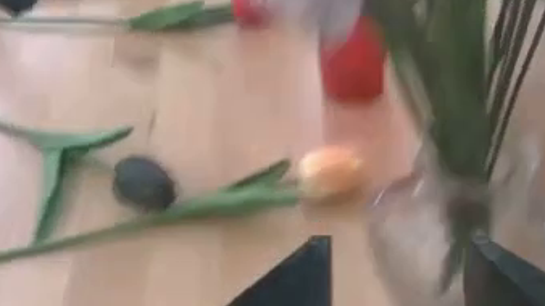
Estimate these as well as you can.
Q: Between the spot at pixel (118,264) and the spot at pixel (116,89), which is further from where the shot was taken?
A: spot at pixel (116,89)
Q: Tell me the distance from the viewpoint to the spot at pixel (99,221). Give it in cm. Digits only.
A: 36
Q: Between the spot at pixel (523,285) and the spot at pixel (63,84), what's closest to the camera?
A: spot at pixel (523,285)
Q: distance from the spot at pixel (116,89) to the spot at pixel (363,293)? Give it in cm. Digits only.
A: 29
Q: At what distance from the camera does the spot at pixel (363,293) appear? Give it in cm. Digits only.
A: 29
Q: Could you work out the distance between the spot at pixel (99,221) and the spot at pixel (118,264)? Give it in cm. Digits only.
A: 4
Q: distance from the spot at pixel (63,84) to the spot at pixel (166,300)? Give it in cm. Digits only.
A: 26
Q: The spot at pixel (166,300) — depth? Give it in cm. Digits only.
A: 31
